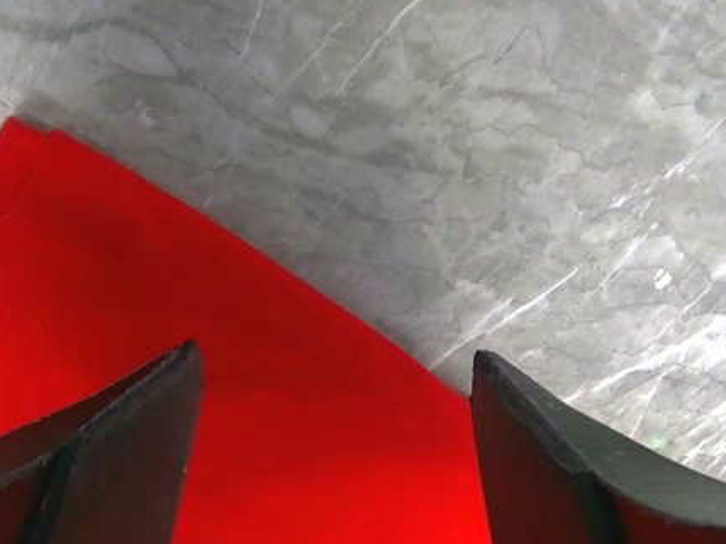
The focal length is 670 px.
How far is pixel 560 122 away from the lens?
0.175 metres

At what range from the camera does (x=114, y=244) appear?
0.453 feet

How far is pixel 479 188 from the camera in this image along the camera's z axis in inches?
6.93

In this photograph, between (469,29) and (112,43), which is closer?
(112,43)

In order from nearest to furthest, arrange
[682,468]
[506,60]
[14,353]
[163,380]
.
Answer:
[682,468] → [163,380] → [14,353] → [506,60]

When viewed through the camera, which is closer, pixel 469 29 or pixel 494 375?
pixel 494 375

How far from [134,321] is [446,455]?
0.099 m

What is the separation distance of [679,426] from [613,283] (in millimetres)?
78

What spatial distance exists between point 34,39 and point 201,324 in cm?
6.8

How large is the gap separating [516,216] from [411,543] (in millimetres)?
109

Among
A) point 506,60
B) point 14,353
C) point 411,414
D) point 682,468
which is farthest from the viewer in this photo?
point 411,414

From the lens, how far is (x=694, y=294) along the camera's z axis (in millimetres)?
217

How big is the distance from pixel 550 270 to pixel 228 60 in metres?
0.108

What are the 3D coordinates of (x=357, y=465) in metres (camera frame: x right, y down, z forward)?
(-0.002, 0.054, 0.185)

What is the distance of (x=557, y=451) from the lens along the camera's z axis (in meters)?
0.088

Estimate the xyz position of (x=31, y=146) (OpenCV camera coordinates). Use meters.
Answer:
(-0.069, -0.026, 0.137)

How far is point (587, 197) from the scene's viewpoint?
18.8 cm

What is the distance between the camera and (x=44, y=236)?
0.435 ft

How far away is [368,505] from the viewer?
7.60 inches

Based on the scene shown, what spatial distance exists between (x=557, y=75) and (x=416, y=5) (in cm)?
4.3

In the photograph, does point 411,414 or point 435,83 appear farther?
point 411,414

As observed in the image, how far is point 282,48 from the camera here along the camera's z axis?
0.146 meters

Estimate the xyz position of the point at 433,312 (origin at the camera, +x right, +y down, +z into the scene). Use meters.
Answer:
(0.020, 0.012, 0.188)
